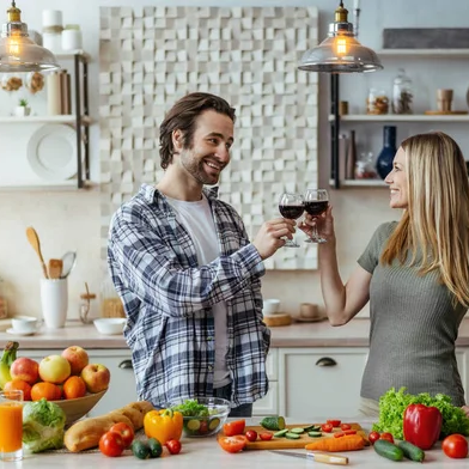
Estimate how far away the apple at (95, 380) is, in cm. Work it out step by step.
Endpoints: (80, 375), (110, 375)
Real size ≈ 7.8 cm
Size in pixels = 110 − 80 = 30 px
Focal length ≈ 910 px
Depth = focal length × real size ÷ size in pixels = 910 × 7.8 ÷ 30 = 236.6 cm
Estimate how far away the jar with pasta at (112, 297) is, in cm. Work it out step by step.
Endpoints: (108, 274), (108, 317)
Real size ≈ 21.2 cm
Size in pixels = 317 − 274 = 43 px
Depth = focal length × real size ÷ size in pixels = 910 × 21.2 ÷ 43 = 448.7 cm
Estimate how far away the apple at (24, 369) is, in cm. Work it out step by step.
Endpoints: (9, 371), (38, 371)
Real size ≈ 7.3 cm
Size in pixels = 38 − 9 = 29 px
Depth = focal length × real size ÷ size in pixels = 910 × 7.3 ÷ 29 = 229.1 cm
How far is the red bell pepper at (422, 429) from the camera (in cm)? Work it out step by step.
Endpoints: (422, 404), (422, 449)
Real size ≈ 11.1 cm
Size in pixels = 449 − 404 = 45 px
Depth = focal length × real size ÷ size in pixels = 910 × 11.1 ÷ 45 = 224.5 cm
